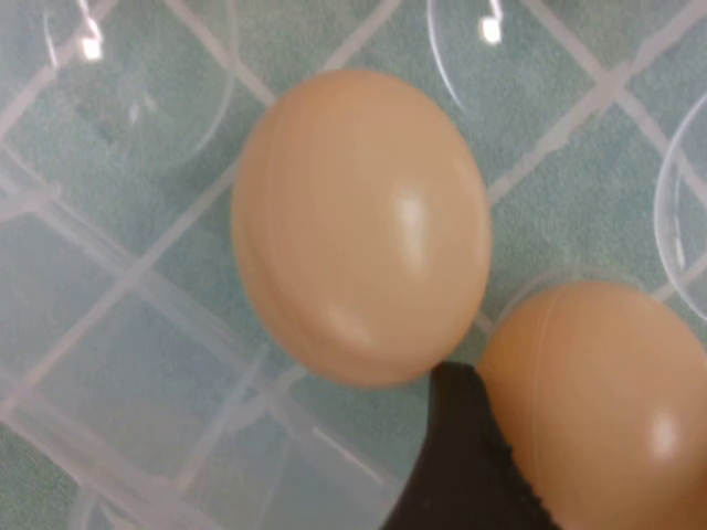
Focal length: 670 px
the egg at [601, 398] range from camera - 10.3 cm
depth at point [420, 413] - 14.8 cm
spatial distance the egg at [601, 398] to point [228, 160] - 8.5 cm
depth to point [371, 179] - 9.9 cm
